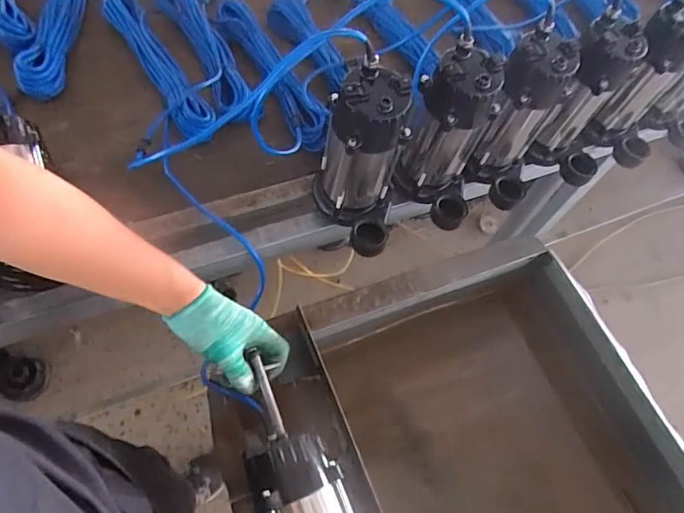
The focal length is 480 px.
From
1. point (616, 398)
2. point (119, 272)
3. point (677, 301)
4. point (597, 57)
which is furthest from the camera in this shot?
point (677, 301)

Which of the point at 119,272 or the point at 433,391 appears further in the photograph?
the point at 433,391

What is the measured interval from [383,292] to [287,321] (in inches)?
5.84

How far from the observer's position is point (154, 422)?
50.77 inches

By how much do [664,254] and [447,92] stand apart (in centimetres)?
150.5

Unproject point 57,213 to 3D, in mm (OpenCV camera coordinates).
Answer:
(-242, -36, 407)

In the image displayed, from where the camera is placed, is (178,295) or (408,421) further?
(408,421)

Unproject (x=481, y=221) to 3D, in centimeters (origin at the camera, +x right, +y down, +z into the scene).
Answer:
(50.4, -12.4, 171.6)

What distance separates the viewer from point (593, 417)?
0.752m

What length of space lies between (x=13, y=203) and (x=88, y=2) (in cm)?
61.7

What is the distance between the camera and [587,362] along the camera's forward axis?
76.2 cm

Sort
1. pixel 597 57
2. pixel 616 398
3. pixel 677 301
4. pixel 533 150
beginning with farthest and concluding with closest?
pixel 677 301
pixel 533 150
pixel 616 398
pixel 597 57

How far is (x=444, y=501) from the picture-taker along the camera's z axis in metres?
0.775

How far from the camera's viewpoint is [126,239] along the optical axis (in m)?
0.458

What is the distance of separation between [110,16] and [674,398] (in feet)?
5.641

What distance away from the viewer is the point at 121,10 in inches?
31.42

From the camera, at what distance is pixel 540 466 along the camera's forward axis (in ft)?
2.504

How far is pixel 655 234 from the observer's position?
1733 mm

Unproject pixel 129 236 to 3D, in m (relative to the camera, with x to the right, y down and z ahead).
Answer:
(-0.205, -0.019, 0.461)

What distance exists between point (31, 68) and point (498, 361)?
886mm

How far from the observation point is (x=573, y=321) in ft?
2.518

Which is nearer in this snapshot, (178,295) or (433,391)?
(178,295)

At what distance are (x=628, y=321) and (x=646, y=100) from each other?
972 mm
